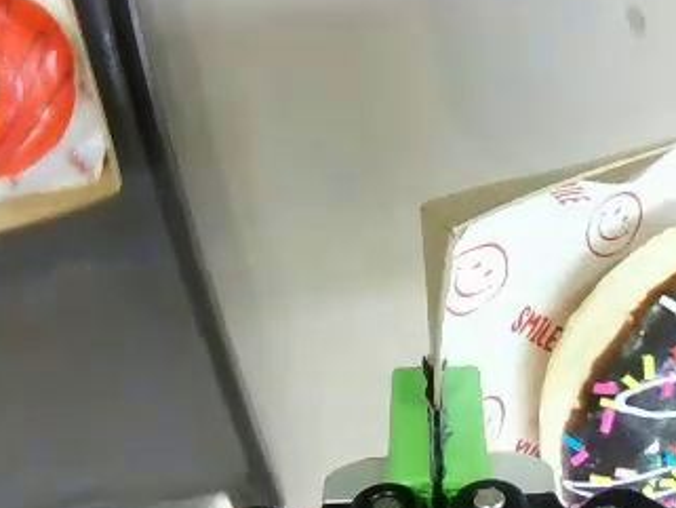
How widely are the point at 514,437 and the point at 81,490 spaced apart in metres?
0.35

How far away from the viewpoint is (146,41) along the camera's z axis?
1.174 ft

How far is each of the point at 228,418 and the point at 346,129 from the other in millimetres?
183

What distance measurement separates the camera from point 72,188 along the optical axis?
356mm

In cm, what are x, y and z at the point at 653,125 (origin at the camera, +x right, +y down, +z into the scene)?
(17.8, -7.1, 40.1)

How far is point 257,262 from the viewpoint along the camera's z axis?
1.339ft

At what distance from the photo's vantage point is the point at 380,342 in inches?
17.09

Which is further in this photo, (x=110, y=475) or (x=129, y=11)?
(x=110, y=475)

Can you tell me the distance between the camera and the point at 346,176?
39.4 cm

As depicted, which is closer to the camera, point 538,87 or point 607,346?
point 607,346

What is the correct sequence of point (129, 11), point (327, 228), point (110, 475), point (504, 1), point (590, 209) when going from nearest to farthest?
point (590, 209), point (129, 11), point (504, 1), point (327, 228), point (110, 475)

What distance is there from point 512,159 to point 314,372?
0.16m

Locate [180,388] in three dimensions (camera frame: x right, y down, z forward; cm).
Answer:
(-9.1, 7.8, 42.9)

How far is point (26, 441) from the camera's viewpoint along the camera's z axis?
1.424ft

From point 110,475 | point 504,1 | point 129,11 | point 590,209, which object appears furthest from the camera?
point 110,475

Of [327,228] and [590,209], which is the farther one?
[327,228]

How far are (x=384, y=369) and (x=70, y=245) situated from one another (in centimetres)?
19.0

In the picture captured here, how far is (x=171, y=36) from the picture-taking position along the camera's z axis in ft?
1.18

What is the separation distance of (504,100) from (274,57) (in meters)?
0.12

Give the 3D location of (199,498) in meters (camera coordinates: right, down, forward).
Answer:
(-0.090, 0.154, 0.462)

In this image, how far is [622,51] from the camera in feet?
1.25

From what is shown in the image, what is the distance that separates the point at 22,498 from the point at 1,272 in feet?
0.52

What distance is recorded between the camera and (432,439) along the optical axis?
0.13 meters
